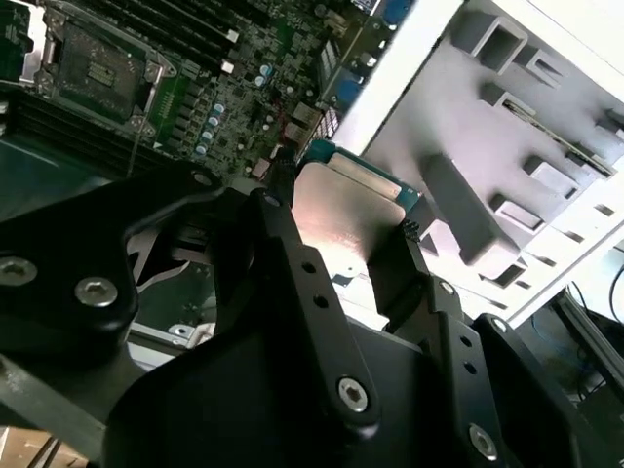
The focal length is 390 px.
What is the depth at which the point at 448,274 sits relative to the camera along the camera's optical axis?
45.6 cm

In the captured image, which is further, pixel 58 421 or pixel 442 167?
pixel 442 167

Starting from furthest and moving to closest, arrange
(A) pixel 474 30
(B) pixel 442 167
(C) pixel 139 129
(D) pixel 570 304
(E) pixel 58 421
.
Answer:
(D) pixel 570 304, (B) pixel 442 167, (C) pixel 139 129, (A) pixel 474 30, (E) pixel 58 421

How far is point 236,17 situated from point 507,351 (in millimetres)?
284

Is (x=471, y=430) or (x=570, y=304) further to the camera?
(x=570, y=304)

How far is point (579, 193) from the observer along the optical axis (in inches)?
15.36

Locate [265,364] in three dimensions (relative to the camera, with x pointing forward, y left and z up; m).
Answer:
(0.070, 0.008, -0.024)

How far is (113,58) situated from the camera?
296 mm

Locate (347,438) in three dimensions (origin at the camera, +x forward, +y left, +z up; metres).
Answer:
(0.057, -0.006, -0.031)

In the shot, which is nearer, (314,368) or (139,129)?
(314,368)

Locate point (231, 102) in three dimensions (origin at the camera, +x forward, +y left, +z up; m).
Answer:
(0.319, 0.065, 0.107)

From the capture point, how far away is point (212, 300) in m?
0.26

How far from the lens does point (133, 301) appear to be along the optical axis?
66 mm

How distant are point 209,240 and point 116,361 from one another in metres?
0.04

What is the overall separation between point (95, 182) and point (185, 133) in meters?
0.10

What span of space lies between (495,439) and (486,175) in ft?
1.15

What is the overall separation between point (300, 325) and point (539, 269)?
474mm

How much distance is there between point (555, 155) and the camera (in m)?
0.37

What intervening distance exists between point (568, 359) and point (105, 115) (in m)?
2.21

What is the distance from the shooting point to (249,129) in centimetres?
33.2

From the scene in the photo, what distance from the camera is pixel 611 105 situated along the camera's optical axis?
1.117 ft

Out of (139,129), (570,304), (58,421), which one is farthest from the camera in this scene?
(570,304)

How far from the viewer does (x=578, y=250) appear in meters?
0.44
